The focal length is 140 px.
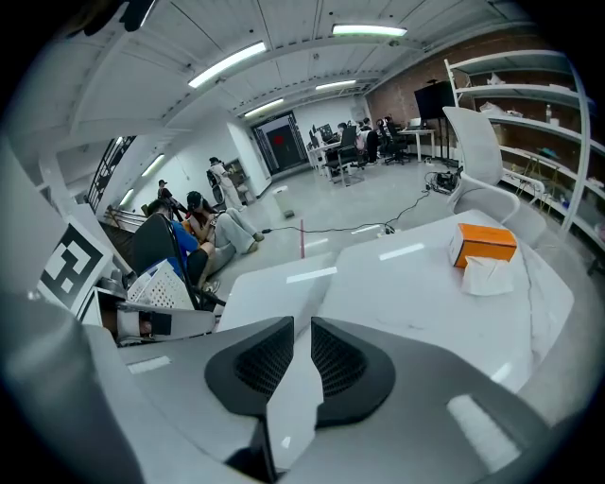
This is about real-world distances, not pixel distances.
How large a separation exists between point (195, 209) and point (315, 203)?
5.242 ft

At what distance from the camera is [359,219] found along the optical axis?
135.4 cm

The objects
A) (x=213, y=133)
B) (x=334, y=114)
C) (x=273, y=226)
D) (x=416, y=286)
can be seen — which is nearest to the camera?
(x=416, y=286)

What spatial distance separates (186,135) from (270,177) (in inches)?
127.40

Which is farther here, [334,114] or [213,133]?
[334,114]

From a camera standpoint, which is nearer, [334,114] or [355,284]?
[355,284]

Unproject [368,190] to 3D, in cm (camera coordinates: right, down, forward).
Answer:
(95.7, -82.1, 189.7)

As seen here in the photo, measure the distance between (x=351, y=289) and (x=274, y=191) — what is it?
5.877 feet

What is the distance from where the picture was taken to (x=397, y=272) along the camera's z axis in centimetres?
30.8

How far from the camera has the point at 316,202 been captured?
2099mm

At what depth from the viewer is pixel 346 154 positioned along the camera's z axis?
207.9 cm

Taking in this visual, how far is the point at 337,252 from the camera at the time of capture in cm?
43.6

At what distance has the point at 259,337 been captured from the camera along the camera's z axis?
7.4 cm

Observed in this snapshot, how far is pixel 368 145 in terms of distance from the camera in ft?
9.747

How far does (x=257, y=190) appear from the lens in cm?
391.6

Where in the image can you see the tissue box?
(484, 243)

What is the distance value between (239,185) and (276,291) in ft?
12.838

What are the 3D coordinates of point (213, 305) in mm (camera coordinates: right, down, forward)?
(-364, 241, 503)
